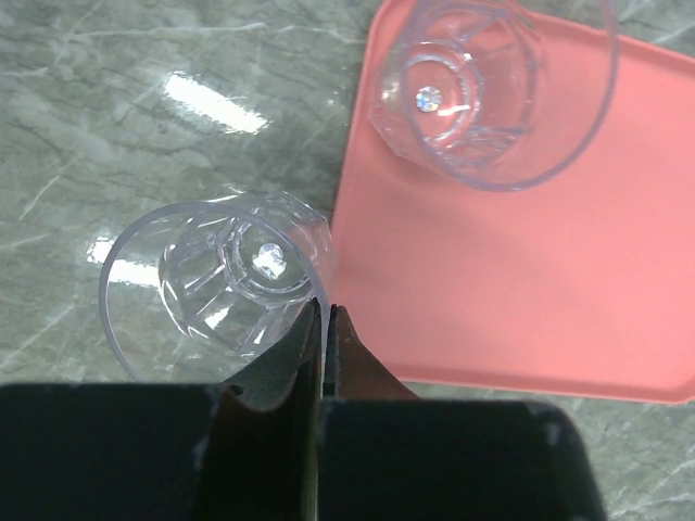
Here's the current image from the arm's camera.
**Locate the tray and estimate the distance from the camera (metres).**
(x=543, y=272), 0.275 m

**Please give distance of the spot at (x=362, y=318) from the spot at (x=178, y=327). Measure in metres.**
around 0.105 m

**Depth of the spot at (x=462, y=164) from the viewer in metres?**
around 0.240 m

